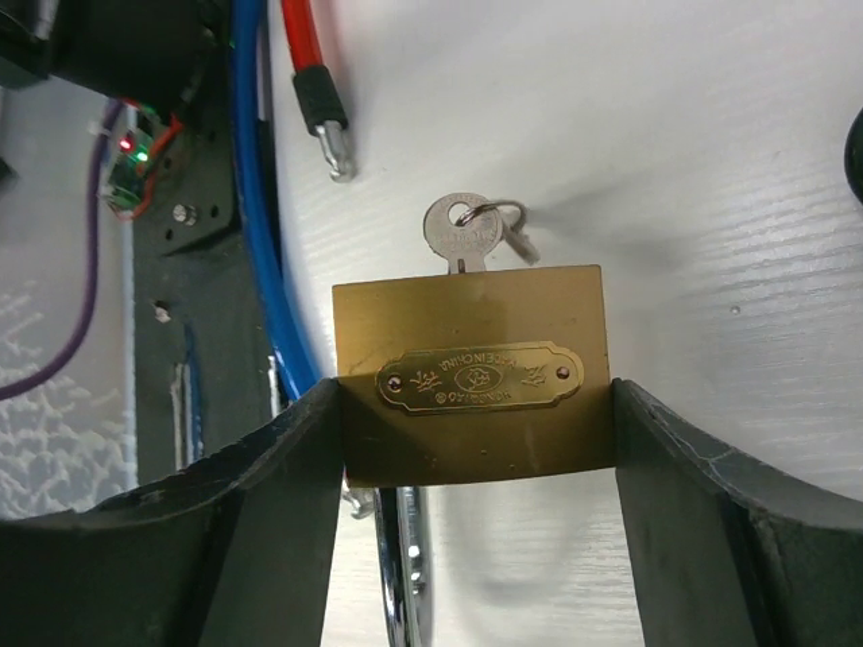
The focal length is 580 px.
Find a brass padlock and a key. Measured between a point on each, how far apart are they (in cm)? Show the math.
Brass padlock: at (473, 374), depth ≈ 13.9 cm
Key: at (461, 243), depth ≈ 14.7 cm
Difference across the image ≈ 3.2 cm
Depth difference = 14.7 − 13.9 = 0.8 cm
Distance = √(difference across the image² + depth difference²) = √(3.2² + 0.8²) = 3.3 cm
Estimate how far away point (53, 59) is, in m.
0.24
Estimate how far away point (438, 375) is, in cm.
13.8
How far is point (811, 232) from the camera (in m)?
0.15
